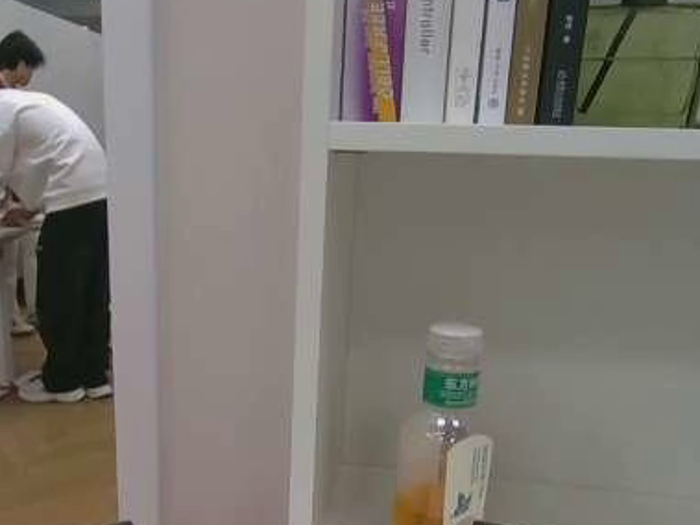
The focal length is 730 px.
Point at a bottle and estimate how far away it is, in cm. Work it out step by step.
Position in the image: (442, 470)
Endpoints: (400, 452), (490, 460)
Size in the image = √((490 − 400)² + (460 − 452)²) = 90 px
Physical size ≈ 6.7 cm
Depth = focal length × physical size ÷ size in the image = 730 × 6.7 ÷ 90 = 54.3 cm
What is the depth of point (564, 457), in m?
0.747
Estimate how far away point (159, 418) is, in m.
0.833
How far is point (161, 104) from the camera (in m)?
0.738
